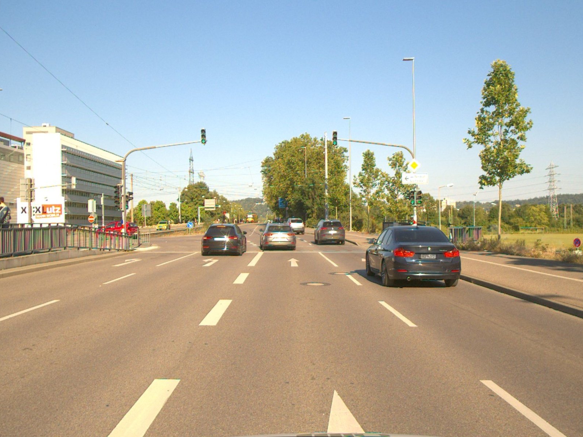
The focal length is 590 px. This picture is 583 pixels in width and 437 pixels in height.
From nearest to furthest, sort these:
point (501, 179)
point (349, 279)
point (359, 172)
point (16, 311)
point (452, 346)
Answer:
point (452, 346) < point (16, 311) < point (349, 279) < point (501, 179) < point (359, 172)

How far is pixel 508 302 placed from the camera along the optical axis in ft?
37.1

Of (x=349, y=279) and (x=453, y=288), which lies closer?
(x=453, y=288)

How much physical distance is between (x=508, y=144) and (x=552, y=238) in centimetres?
1021

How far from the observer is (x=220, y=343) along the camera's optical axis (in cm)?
752

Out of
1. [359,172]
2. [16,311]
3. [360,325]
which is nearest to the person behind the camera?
[360,325]

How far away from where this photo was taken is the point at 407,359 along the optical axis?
6.60m

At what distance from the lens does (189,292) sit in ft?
43.1

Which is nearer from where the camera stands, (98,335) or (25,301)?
(98,335)

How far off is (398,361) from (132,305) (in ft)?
19.8

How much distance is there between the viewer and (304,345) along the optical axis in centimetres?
730

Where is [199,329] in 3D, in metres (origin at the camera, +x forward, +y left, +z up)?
(8.47, 1.31, -1.51)

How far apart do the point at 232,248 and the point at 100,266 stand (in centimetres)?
691

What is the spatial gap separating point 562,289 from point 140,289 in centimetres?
923

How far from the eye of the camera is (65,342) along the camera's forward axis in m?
7.58

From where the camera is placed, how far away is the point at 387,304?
1091 centimetres

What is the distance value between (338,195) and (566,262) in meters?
55.5

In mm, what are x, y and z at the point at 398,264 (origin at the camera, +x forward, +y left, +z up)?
(13270, -2430, -994)

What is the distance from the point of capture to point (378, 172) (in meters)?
61.6

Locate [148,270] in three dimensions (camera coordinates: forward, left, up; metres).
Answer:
(18.88, 4.53, -1.57)

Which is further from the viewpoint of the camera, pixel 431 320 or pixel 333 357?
pixel 431 320

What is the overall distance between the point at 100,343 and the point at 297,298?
5.03 meters

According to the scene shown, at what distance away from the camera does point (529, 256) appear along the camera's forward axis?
2153 centimetres
